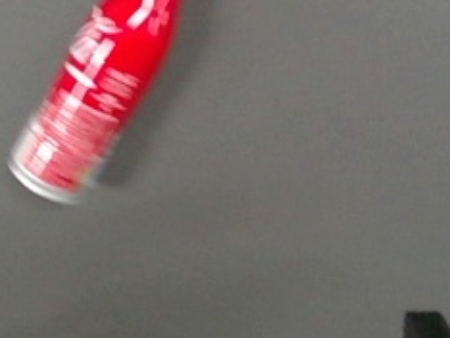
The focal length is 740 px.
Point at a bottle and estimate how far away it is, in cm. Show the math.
Pixel: (108, 64)
Edge pixels: (76, 36), (153, 80)
Span in the image = sqrt((153 - 76)^2 + (80 - 36)^2) = 89 px
Actual span: about 5.1 cm
Depth = focal length * actual span / span in the image = 740 * 5.1 / 89 = 42.4 cm
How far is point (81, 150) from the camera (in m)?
0.440
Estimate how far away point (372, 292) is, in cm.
48.9
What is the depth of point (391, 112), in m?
0.470
